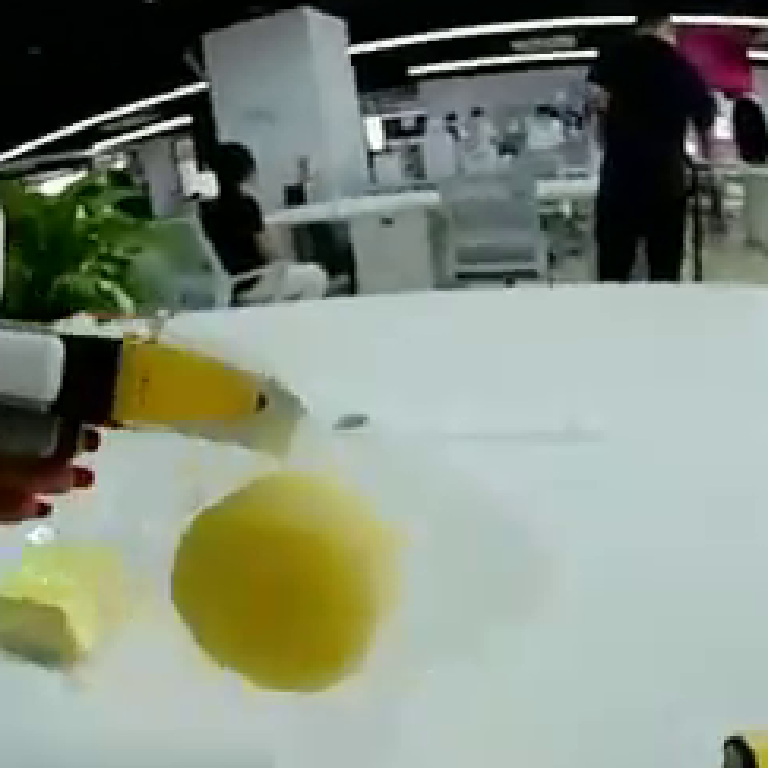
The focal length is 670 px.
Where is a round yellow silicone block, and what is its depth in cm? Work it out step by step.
Location: (286, 567)
Edges: (188, 529), (380, 625)
Size in pixels = √((380 − 188)² + (625 − 529)²) = 215 px
Real size ≈ 7.0 cm
Distance = focal length × real size / size in pixels = 670 × 7.0 / 215 = 21.8 cm
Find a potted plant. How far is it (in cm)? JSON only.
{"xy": [77, 248], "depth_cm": 78.0}
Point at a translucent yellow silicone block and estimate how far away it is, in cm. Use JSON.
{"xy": [48, 611], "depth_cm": 37.2}
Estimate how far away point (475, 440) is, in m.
0.57
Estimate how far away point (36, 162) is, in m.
5.42
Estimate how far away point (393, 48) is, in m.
5.36
